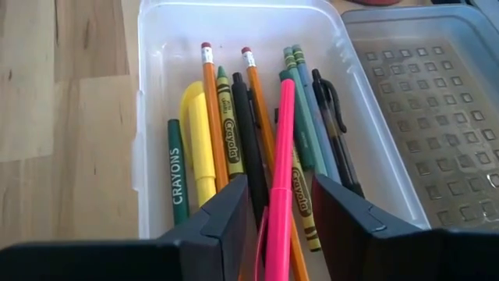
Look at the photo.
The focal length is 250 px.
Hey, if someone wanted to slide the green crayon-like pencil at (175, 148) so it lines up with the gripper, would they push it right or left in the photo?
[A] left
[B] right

[B] right

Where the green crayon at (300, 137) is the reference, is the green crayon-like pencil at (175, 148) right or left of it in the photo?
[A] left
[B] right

[A] left

